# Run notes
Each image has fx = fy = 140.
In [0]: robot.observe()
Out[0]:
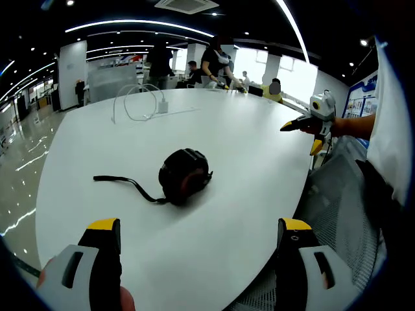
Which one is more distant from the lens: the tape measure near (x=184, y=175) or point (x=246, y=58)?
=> Point (x=246, y=58).
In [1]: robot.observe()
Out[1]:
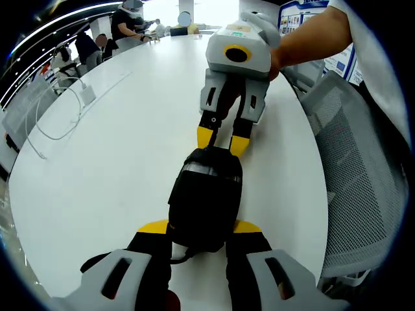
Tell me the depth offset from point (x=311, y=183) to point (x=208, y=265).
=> -5.8 cm.
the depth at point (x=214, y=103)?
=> 16.5 cm.
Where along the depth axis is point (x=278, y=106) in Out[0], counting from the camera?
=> 136.5 cm.
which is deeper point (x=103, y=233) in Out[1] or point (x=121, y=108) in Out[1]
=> Point (x=121, y=108) in Out[1].
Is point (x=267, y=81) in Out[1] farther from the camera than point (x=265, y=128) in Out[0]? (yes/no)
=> No.
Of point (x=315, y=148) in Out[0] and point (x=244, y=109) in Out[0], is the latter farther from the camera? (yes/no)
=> Yes.
